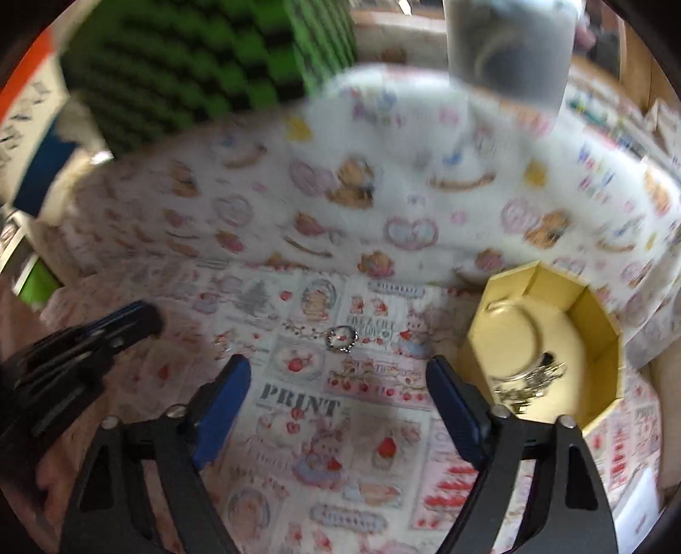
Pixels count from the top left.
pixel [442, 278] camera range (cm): 18.6
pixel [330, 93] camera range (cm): 10.1
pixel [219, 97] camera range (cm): 8.8
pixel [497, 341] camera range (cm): 15.6
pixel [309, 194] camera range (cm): 15.5
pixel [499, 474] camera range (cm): 4.3
